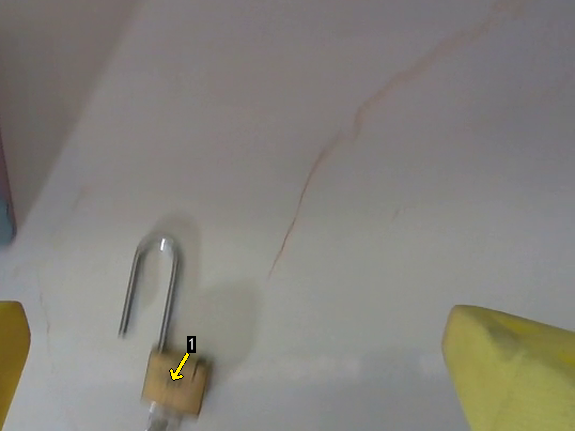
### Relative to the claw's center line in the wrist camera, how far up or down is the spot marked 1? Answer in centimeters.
10.9 cm down.

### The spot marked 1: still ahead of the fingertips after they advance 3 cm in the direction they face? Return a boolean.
True

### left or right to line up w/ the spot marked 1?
Left.

